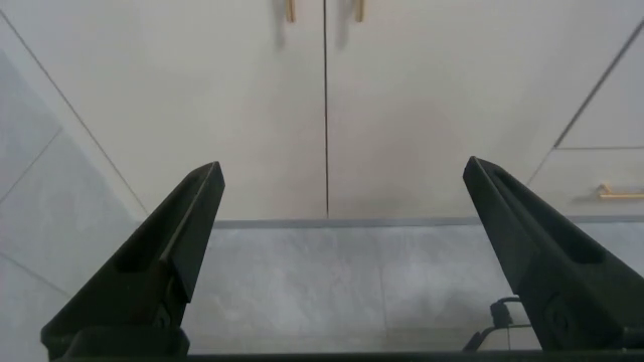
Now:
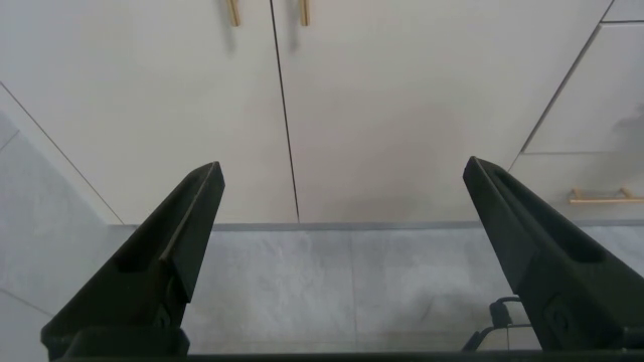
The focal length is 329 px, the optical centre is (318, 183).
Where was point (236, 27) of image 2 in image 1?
[291, 24]
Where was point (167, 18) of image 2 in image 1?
[221, 15]
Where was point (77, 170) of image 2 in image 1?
[114, 166]
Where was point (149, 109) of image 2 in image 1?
[192, 105]
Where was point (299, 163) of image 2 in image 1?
[334, 159]
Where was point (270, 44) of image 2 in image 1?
[319, 41]
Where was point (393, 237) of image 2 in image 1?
[418, 234]
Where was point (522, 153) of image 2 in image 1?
[556, 148]
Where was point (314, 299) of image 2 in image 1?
[343, 294]
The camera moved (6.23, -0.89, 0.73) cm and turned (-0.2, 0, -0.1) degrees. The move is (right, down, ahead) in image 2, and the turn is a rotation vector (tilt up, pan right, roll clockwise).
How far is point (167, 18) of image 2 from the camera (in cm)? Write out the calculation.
Match in image 1: (221, 15)
Lens distortion: small
Without the rotation = (221, 15) rotated by (0.2, 0, 0.1) degrees = (221, 13)
Disparity in x = 221 - 167 = 54 px
Pixels from centre = 221 - 318 = -97 px
Depth = (focal length × move right - pixels from centre × move ahead) / disparity = (329 × 6.23 - (-97) × 0.73) / 54 = (2049.67 - (-70.81)) / 54 = 2120.48 / 54 = 39.3 cm
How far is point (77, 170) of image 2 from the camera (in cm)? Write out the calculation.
Match in image 1: (114, 166)
Lens distortion: small
Without the rotation = (114, 166) rotated by (0.2, 0, 0.1) degrees = (114, 164)
Disparity in x = 114 - 77 = 37 px
Pixels from centre = 114 - 318 = -204 px
Depth = (focal length × move right - pixels from centre × move ahead) / disparity = (329 × 6.23 - (-204) × 0.73) / 37 = (2049.67 - (-148.92)) / 37 = 2198.59 / 37 = 59.4 cm
